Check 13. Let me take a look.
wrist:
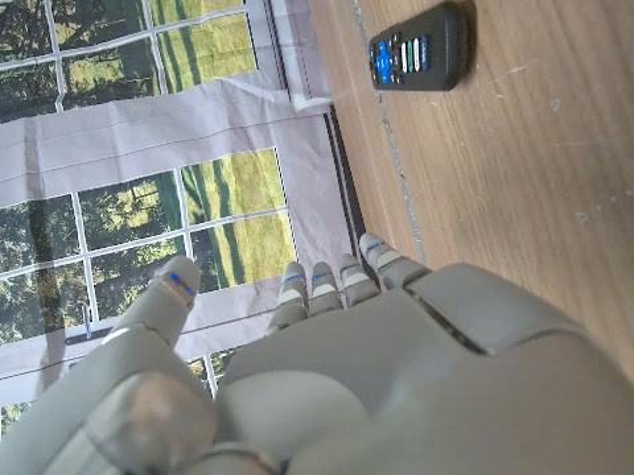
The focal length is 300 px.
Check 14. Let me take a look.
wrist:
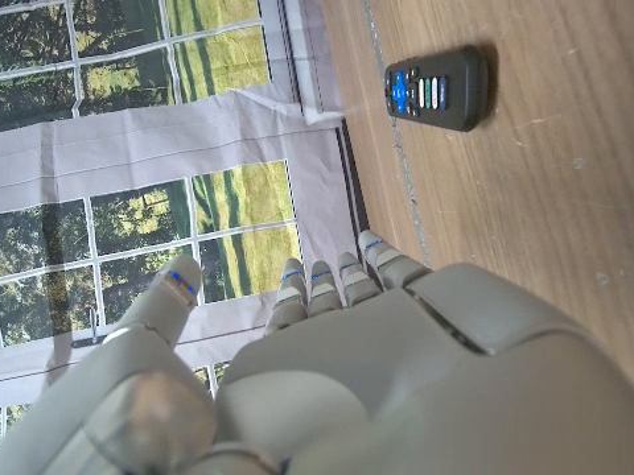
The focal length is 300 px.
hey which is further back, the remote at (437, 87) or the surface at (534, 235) the remote at (437, 87)
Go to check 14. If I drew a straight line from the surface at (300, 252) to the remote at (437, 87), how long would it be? 16.1 inches
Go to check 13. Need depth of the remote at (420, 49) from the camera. 7.2 inches
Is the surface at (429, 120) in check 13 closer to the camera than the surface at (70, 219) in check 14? yes
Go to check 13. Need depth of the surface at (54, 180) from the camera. 21.6 inches
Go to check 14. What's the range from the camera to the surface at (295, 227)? 22.3 inches
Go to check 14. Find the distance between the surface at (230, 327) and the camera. 20.7 inches
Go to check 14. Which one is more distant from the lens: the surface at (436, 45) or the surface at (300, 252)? the surface at (300, 252)
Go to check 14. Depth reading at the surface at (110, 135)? 22.6 inches
